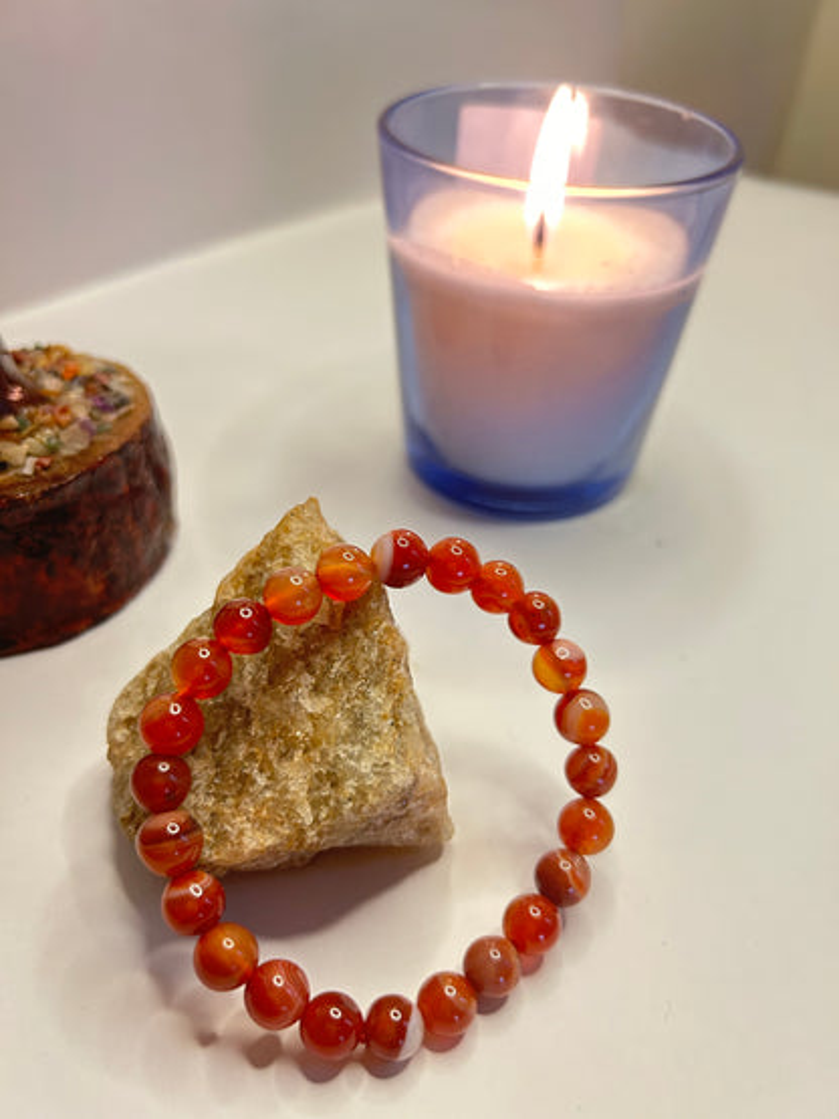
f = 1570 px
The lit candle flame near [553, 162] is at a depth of 0.277 metres.
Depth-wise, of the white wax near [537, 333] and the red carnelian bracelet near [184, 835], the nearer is the red carnelian bracelet.
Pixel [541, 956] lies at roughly 0.219 metres from the camera.
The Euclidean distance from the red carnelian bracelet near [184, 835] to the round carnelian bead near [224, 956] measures 0.017 metres.
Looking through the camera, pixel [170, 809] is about 0.215 metres away.
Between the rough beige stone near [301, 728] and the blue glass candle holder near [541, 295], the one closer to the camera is the rough beige stone.
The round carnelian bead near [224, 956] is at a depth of 0.207 metres.
